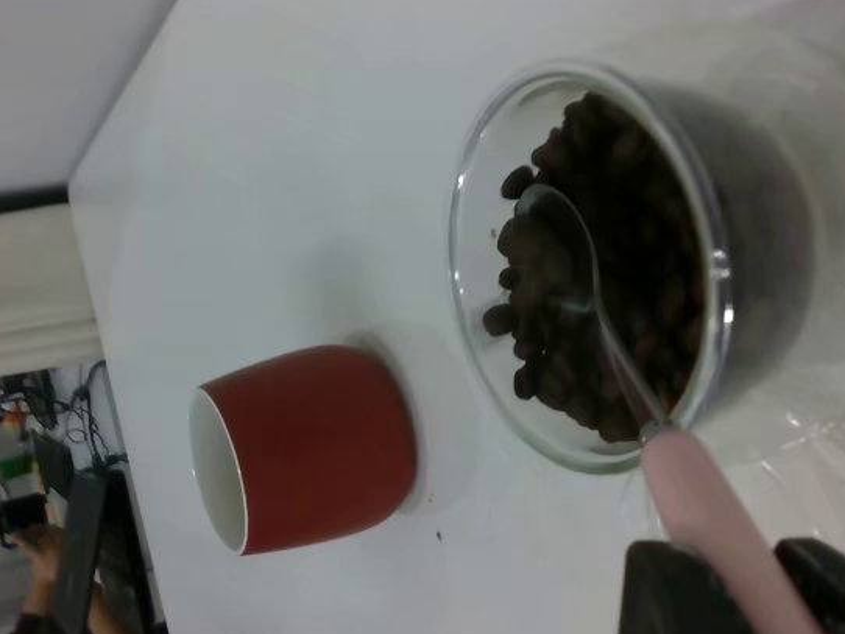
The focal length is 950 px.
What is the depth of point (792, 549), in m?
0.121
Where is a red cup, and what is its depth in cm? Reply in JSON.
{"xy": [304, 449], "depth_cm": 41.0}
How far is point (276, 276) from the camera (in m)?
0.553
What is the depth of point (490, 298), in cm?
25.1
